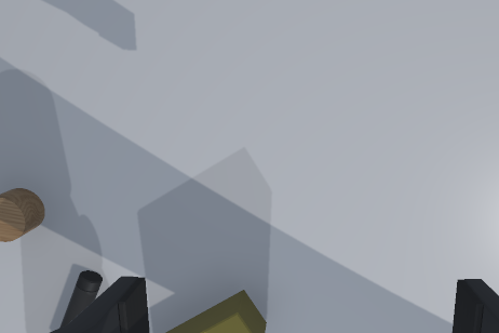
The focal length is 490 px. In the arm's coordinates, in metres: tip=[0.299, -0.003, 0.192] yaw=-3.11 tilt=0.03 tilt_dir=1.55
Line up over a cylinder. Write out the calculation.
Cylinder: at (11, 214)
Spot straight below the gripper: (303, 167)
Gap right in the picture ≈ -0.200 m
Gap up in the picture ≈ -0.030 m
Picture right, in the arm's axes = (cos(yaw), sin(yaw)) = (cos(-3.11), sin(-3.11)) = (-1.000, -0.032)
Picture up, in the arm's axes = (-sin(yaw), cos(yaw)) = (0.032, -1.000)
Move = gap right * picture right + gap up * picture up = -0.200 * (-1.000, -0.032) + (-0.030) * (0.032, -1.000) = (0.199, 0.036) m
Target = tip + move = (0.299, -0.003) + (0.199, 0.036) = (0.498, 0.033) m
Distance to move = sqrt(0.199^2 + 0.036^2) = 0.202 m
Lined up to begin with (within 0.02 m)? 0.202 >= 0.02, so no
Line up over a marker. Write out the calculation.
Marker: at (82, 294)
Spot straight below the gripper: (303, 167)
Gap right in the picture ≈ -0.164 m
Gap up in the picture ≈ -0.095 m
Picture right, in the arm's axes = (cos(yaw), sin(yaw)) = (cos(-3.11), sin(-3.11)) = (-1.000, -0.032)
Picture up, in the arm's axes = (-sin(yaw), cos(yaw)) = (0.032, -1.000)
Move = gap right * picture right + gap up * picture up = -0.164 * (-1.000, -0.032) + (-0.095) * (0.032, -1.000) = (0.161, 0.100) m
Target = tip + move = (0.299, -0.003) + (0.161, 0.100) = (0.460, 0.097) m
Distance to move = sqrt(0.161^2 + 0.100^2) = 0.190 m
Lined up to begin with (within 0.02 m)? 0.190 >= 0.02, so no
